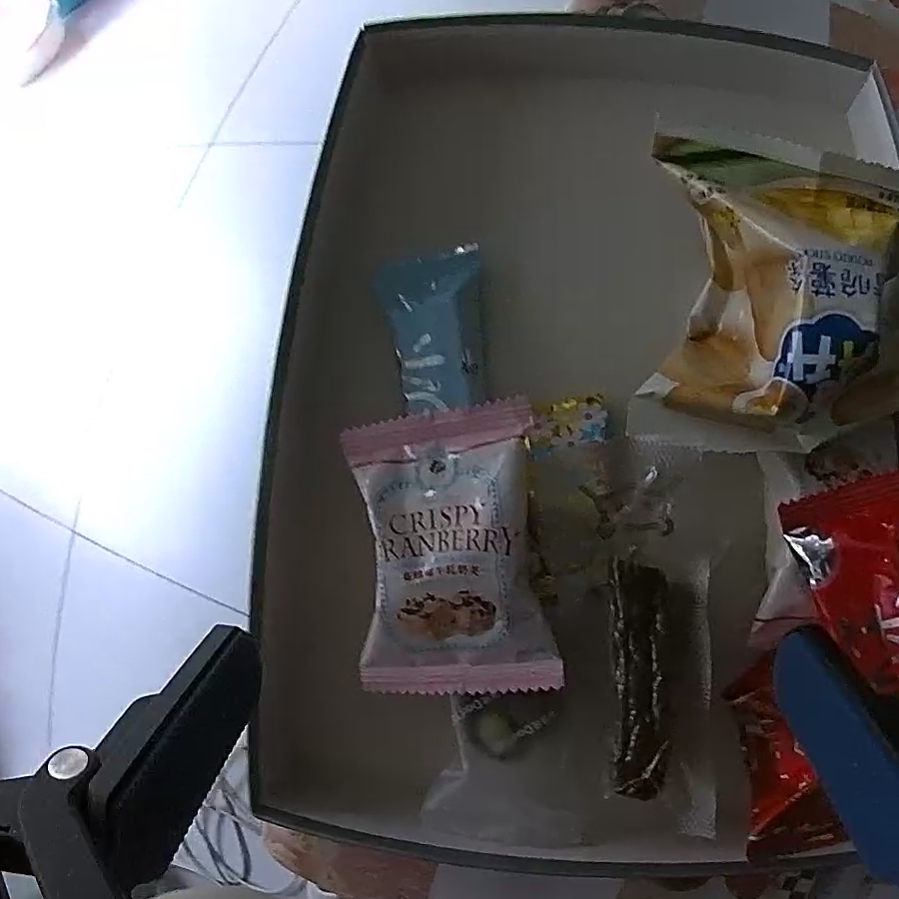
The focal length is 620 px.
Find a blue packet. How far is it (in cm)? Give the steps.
Location: (429, 299)
Opposite edges: (394, 343), (481, 323)
Apparent size = √((481 − 394)² + (343 − 323)²) = 89 px
Actual size ≈ 3.1 cm
Distance = focal length × actual size / apparent size = 620 × 3.1 / 89 = 21.6 cm
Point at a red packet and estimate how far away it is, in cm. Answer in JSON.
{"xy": [844, 533], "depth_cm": 15.6}
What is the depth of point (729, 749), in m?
0.174
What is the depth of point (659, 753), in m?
0.168
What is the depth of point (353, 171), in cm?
21.7
